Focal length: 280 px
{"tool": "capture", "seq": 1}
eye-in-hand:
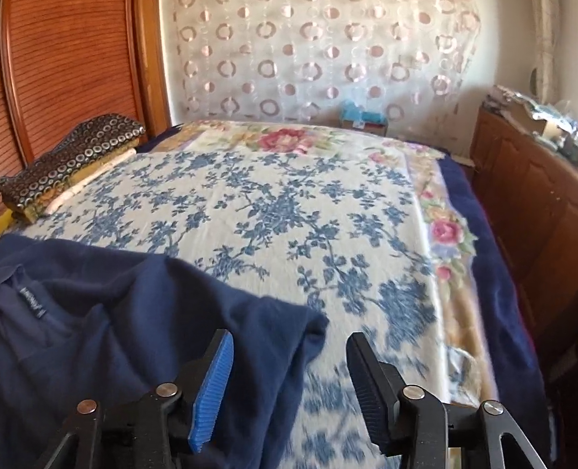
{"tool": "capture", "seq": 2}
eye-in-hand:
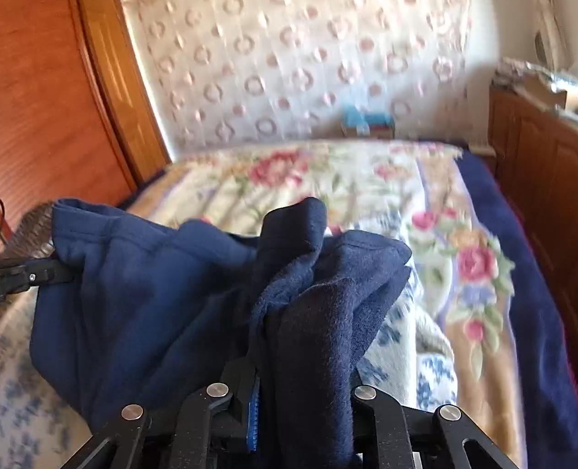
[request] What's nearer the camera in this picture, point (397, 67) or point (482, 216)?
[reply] Point (482, 216).
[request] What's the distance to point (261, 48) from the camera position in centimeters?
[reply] 153.7 cm.
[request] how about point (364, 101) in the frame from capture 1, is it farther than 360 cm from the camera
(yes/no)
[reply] No.
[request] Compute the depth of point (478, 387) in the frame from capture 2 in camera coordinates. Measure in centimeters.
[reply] 31.2 cm.
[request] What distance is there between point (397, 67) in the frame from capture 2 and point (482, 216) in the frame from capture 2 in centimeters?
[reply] 126.1 cm.
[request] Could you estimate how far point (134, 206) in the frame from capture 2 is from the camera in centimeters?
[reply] 99.3 cm.
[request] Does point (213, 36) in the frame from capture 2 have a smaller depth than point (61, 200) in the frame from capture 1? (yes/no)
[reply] No.
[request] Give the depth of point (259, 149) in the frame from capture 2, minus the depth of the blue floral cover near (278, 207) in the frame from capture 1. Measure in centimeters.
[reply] 98.2 cm.
